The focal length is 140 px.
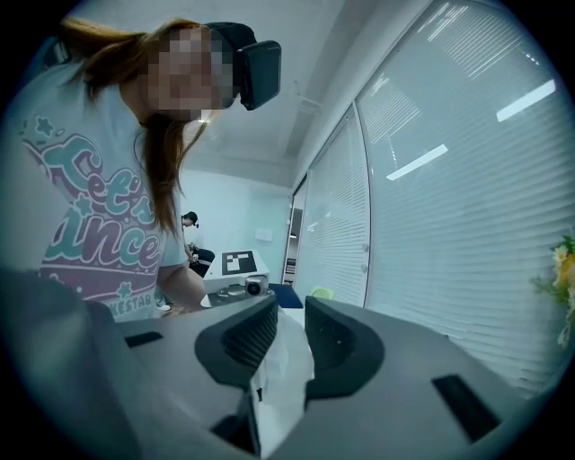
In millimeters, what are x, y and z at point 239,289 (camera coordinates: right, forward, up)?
(-68, 162, -75)

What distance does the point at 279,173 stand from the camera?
8.780 ft

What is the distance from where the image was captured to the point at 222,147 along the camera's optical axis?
2462 millimetres

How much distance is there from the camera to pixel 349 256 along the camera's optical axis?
0.69m

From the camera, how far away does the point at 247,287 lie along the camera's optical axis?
0.524 feet

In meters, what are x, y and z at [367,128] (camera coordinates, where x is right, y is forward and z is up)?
(0.462, 0.653, 0.642)

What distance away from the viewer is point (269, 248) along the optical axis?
246.2 cm

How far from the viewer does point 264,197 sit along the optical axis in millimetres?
2545

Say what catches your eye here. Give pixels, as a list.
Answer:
- translucent white lid (279, 369)

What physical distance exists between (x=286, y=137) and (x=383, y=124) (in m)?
2.32

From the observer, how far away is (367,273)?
1.750ft

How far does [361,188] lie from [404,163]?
0.28 metres

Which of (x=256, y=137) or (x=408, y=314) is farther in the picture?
(x=256, y=137)

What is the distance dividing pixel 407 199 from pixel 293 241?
6.988 ft

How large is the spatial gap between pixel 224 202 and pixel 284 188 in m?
1.20

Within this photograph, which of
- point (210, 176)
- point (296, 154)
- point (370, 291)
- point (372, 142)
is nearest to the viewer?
point (370, 291)

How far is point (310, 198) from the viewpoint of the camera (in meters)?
1.55

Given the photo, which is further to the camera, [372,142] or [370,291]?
[372,142]
